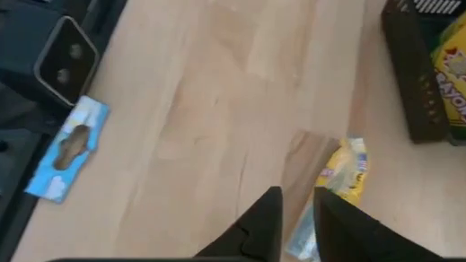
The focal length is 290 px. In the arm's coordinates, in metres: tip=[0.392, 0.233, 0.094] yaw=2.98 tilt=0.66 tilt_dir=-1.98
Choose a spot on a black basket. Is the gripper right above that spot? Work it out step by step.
Black basket: at (425, 6)
Spot straight below the gripper: (261, 212)
Error right in the picture ≈ 0.149 m
Error up in the picture ≈ 0.191 m
Picture right, in the arm's axes = (cos(yaw), sin(yaw)) = (cos(2.98), sin(2.98)) = (-0.987, 0.161)
Picture up, in the arm's axes = (-sin(yaw), cos(yaw)) = (-0.161, -0.987)
Move = error right × picture right + error up × picture up = 0.149 × (-0.987, 0.161) + 0.191 × (-0.161, -0.987) = (-0.178, -0.165) m
New position = tip + move = (0.392, 0.233) + (-0.178, -0.165) = (0.214, 0.068) m
Distance to move = √((-0.178)² + (-0.165)²) = 0.243 m
Lined up (within 0.02 m)? 0.243 ≥ 0.02, so no
